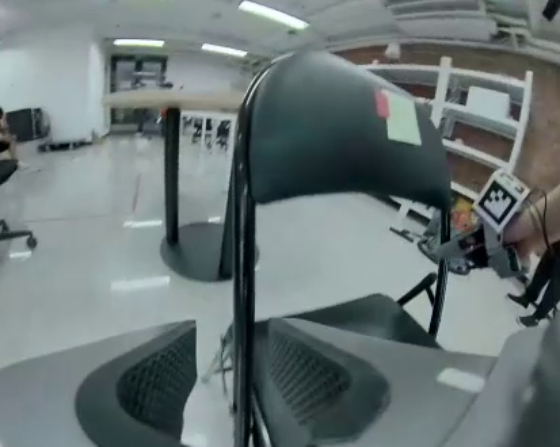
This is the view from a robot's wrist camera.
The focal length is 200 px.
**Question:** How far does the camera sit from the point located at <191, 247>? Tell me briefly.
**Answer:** Around 109 cm.

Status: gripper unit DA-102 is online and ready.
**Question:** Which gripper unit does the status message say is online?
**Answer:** The unit that is online is DA-102.

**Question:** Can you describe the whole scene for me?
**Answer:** A black folding chair stands close to the gripper in a bright indoor room with a shiny pale floor. A table with a dark base is behind it, and white shelves stand against a brick wall on the right. Someone at the right edge is holding a device with a black and white square marker on it.

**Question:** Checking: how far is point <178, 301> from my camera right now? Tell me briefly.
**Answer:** 76 cm or so.

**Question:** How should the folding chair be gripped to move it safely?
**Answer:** Firmly by its frame, without folding it

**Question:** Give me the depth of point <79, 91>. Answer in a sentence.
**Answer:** Point <79, 91> sits about 255 cm away.

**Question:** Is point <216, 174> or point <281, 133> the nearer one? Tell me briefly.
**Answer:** Going with point <281, 133>.

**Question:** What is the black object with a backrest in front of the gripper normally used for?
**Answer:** Sitting on

